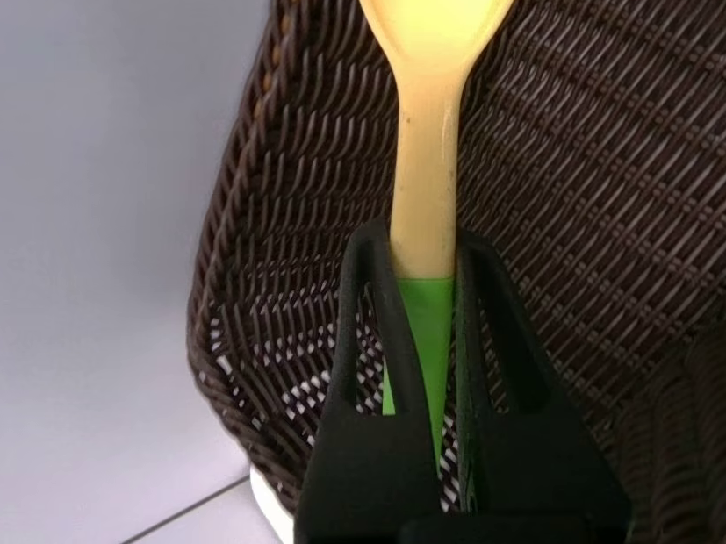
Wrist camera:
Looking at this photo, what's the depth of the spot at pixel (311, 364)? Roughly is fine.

0.27 m

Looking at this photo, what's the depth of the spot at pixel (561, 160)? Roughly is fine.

0.22 m

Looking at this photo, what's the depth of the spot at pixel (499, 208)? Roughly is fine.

0.25 m

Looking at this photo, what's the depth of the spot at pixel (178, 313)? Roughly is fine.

0.26 m

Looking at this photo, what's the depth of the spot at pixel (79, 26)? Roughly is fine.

0.15 m

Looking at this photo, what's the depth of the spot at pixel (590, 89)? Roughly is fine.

0.21 m

